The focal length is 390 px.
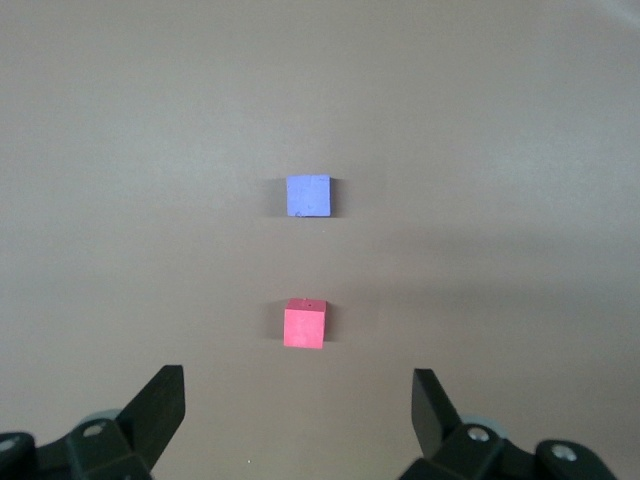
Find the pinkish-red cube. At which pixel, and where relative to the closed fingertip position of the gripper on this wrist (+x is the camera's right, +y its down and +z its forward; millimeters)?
[303,323], offset (-19, 58, 423)

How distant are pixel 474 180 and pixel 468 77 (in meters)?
0.155

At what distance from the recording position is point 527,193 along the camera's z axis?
1.979ft

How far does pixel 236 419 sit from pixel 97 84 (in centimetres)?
60.1

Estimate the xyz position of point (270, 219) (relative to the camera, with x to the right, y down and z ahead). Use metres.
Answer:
(-0.085, -0.040, 0.626)

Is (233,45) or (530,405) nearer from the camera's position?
(233,45)

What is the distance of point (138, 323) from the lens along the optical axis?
659 millimetres

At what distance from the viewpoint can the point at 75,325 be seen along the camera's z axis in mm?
665

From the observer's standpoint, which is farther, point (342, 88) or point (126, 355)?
point (126, 355)

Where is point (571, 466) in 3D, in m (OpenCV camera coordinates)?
(0.059, 0.053, 0.091)

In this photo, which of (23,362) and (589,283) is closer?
(589,283)

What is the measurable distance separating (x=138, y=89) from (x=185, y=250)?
26.5 cm

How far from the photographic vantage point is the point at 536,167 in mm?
597

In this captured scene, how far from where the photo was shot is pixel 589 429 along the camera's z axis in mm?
648

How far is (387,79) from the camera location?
0.590 m

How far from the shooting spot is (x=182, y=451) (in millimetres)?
689

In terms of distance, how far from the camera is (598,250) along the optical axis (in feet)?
2.000

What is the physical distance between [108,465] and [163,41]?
658mm
